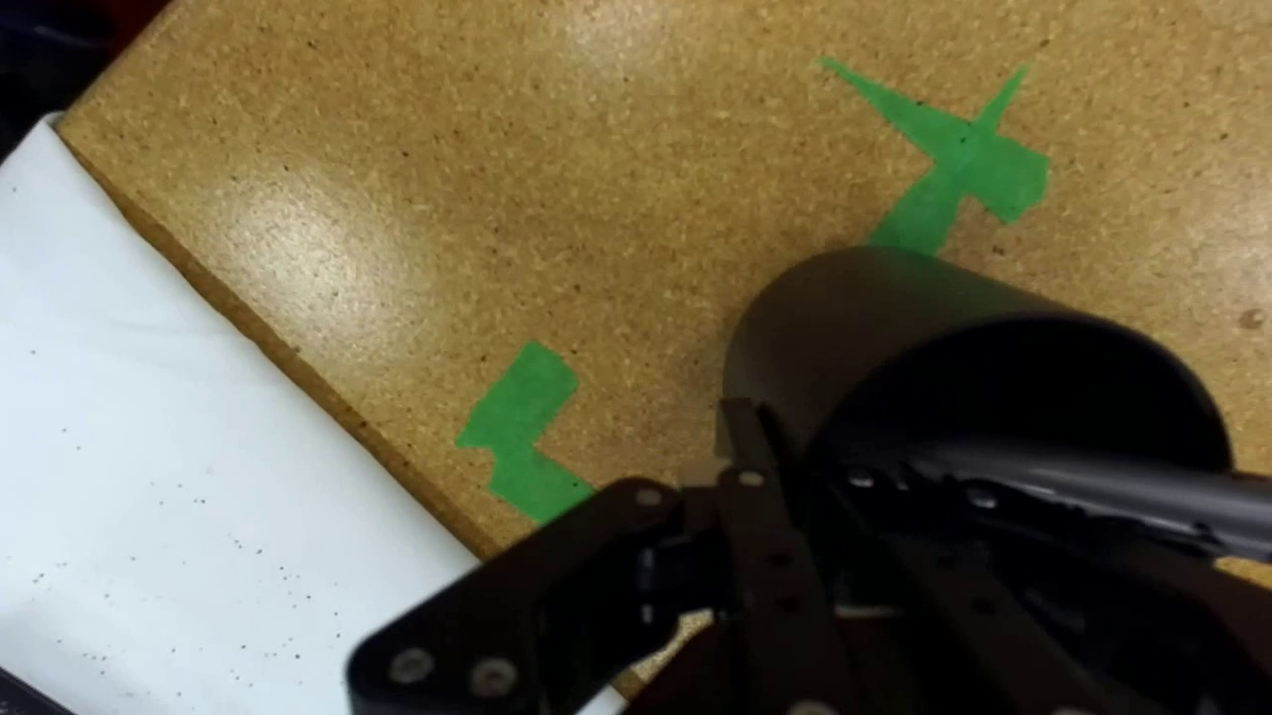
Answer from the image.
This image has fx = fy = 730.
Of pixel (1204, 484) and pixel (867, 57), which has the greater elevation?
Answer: pixel (1204, 484)
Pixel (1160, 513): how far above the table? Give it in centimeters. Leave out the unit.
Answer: 11.3
